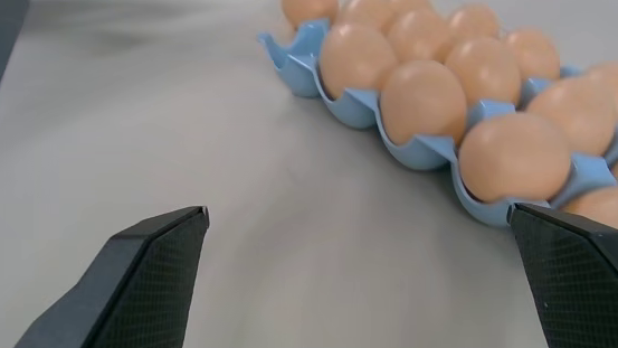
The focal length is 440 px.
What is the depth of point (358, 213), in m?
0.201
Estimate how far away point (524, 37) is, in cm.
26.0
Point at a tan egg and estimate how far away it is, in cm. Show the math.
Pixel: (515, 154)
Endpoints: (459, 159), (570, 154)
Size in pixels = sqrt((570 - 459)^2 + (159 - 154)^2) = 111 px
True size: about 4.4 cm
Distance = focal length * true size / size in pixels = 440 * 4.4 / 111 = 17.4 cm
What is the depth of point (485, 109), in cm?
21.3
